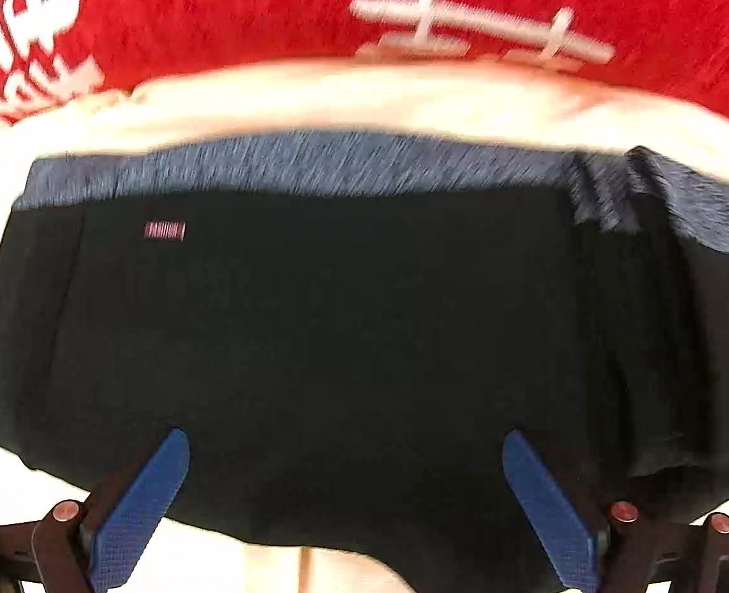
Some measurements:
- speckled blue-grey waistband pixel: (328,165)
- measured depth of the point at (583,396): 143 mm
